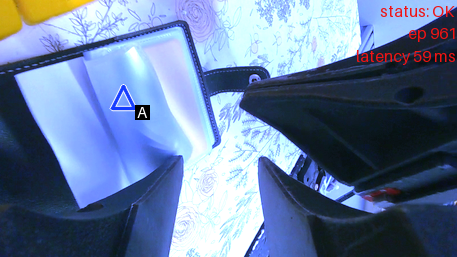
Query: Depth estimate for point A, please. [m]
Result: roughly 0.127 m
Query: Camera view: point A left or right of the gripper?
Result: left
